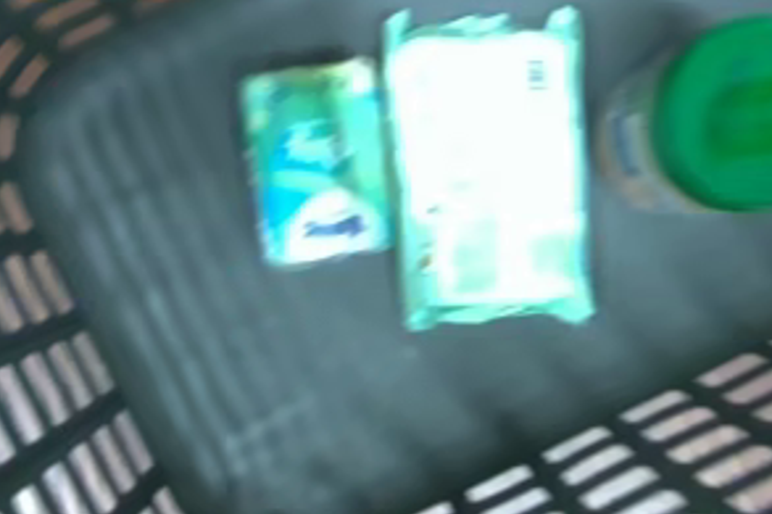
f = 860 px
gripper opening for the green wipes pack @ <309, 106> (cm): 5.3
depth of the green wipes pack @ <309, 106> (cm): 33.6
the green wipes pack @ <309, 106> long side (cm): 7.6
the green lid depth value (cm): 29.0
